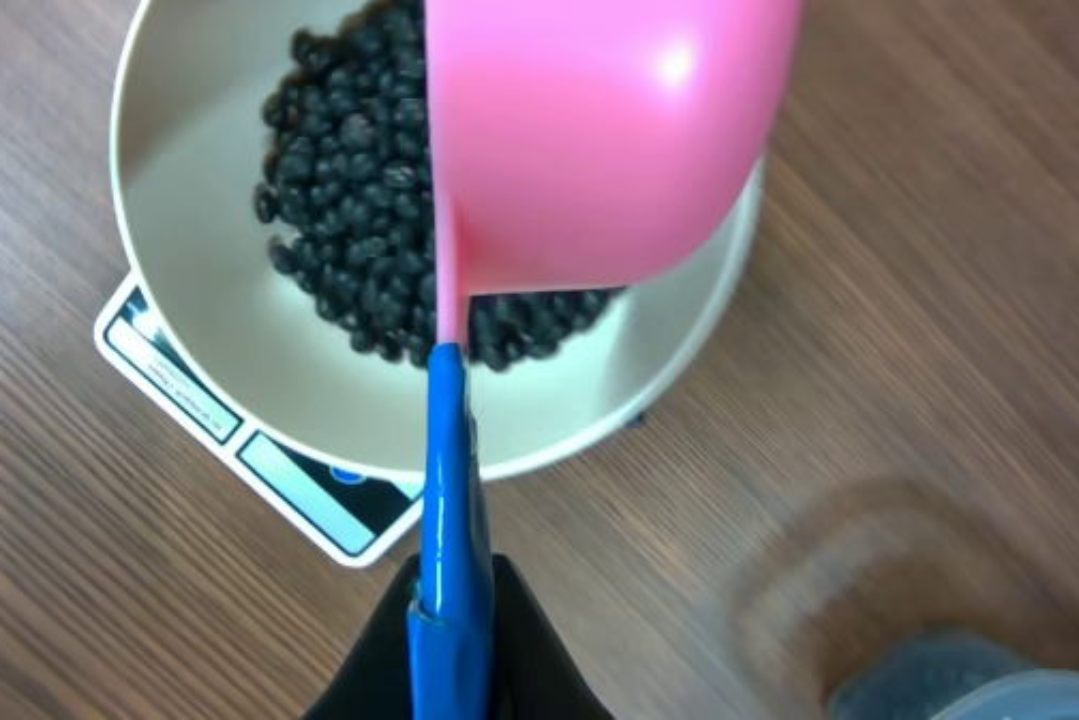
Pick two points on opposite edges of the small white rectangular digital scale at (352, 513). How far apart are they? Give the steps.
Physical span: about 15.2 cm
Edge pixels: (99, 317), (396, 538)
Span in the image = sqrt((396 - 99)^2 + (538 - 317)^2) = 370 px
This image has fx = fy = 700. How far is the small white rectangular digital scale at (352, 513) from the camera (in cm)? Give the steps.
Depth = focal length * physical span / span in the image = 700 * 15.2 / 370 = 28.8 cm
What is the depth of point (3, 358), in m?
0.307
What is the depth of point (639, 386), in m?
0.189
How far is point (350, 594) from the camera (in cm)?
31.5
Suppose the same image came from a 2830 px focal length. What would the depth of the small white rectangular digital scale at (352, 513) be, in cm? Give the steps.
Depth = focal length * physical span / span in the image = 2830 * 15.2 / 370 = 116.3 cm
